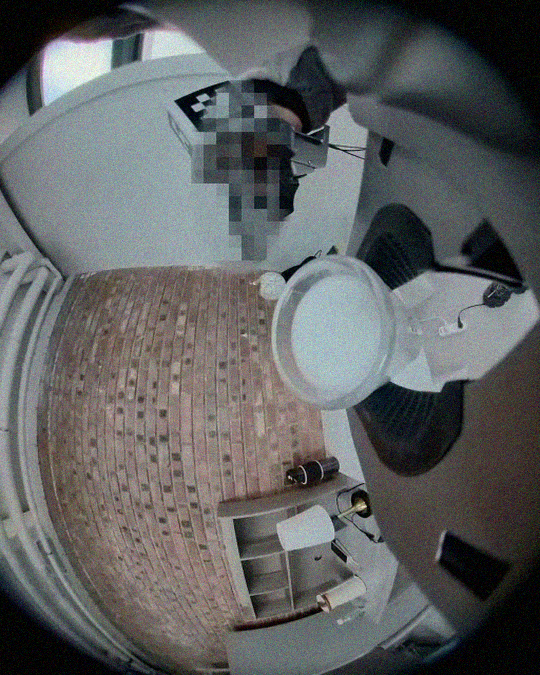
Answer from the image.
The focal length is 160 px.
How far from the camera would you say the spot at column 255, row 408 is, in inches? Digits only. 29.3
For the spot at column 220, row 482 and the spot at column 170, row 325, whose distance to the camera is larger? spot at column 170, row 325
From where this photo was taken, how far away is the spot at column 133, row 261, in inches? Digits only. 33.4
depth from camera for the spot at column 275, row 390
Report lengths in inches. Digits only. 31.6
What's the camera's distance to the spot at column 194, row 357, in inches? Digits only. 30.4
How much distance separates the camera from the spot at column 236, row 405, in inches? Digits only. 28.7
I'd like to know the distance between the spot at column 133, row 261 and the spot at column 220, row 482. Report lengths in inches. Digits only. 56.2
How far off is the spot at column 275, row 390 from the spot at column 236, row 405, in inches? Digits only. 8.4
